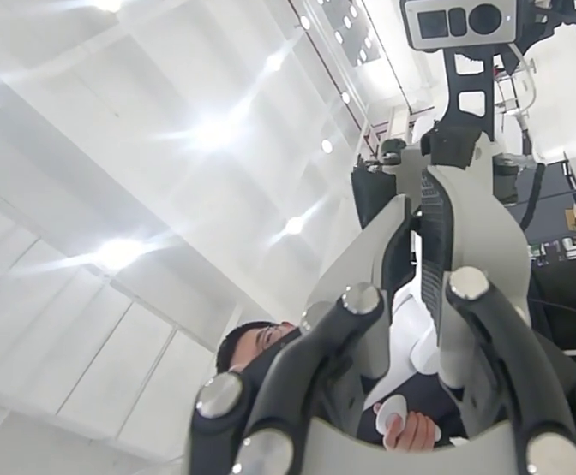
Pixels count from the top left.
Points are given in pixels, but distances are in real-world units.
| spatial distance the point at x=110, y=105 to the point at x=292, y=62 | 265 cm |
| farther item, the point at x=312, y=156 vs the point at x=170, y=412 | the point at x=312, y=156 |
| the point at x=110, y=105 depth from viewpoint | 464 cm |
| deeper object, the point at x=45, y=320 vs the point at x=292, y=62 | the point at x=292, y=62 |
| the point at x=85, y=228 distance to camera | 476 cm |
